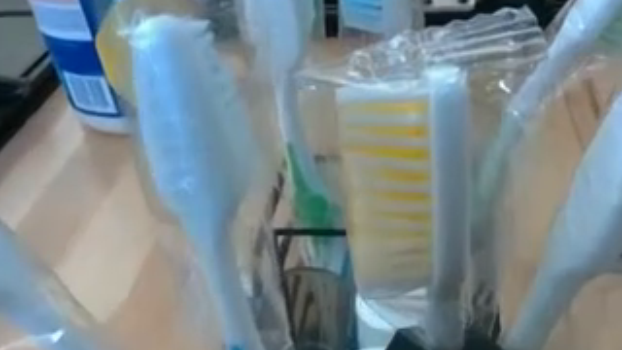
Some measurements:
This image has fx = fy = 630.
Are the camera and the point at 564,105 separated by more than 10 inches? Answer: yes
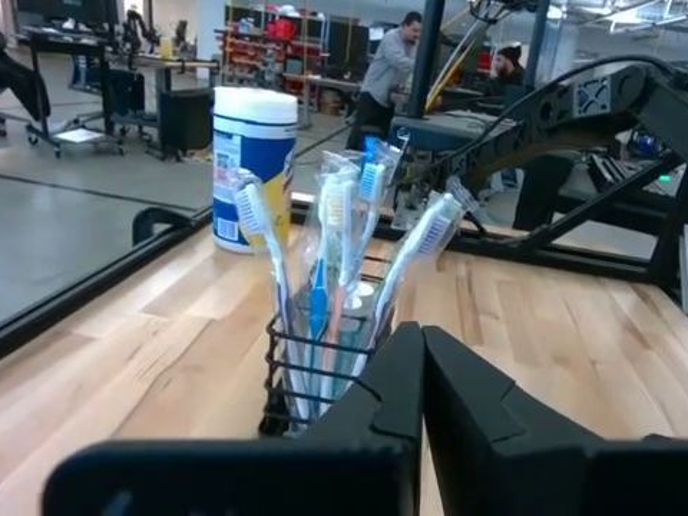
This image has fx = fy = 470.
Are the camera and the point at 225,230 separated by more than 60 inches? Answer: no
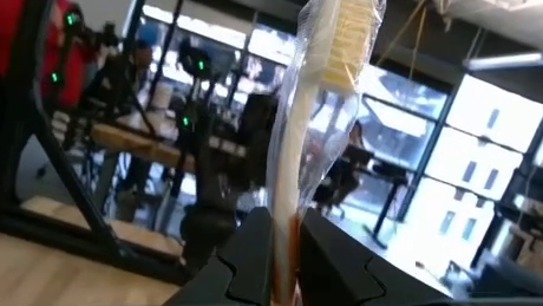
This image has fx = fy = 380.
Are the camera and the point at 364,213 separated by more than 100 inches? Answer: yes
